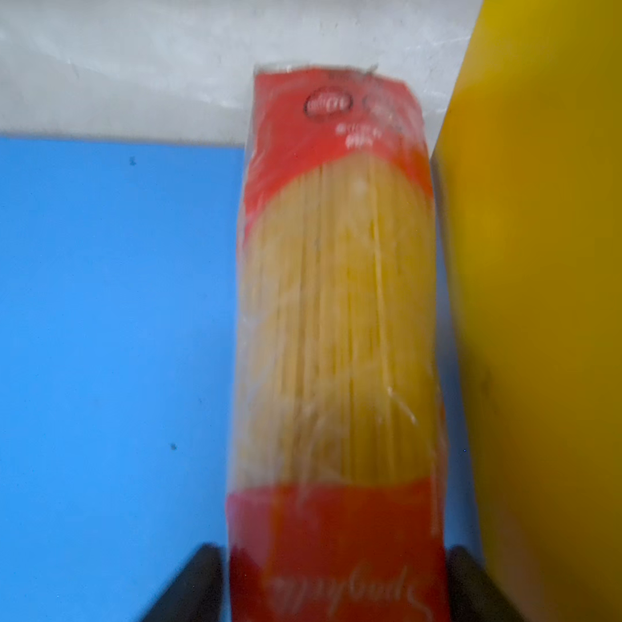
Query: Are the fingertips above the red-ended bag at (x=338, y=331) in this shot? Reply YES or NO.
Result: NO
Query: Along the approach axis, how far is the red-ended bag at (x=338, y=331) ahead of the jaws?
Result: 2.6 cm
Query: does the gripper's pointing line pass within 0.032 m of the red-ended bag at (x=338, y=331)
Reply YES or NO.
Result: NO
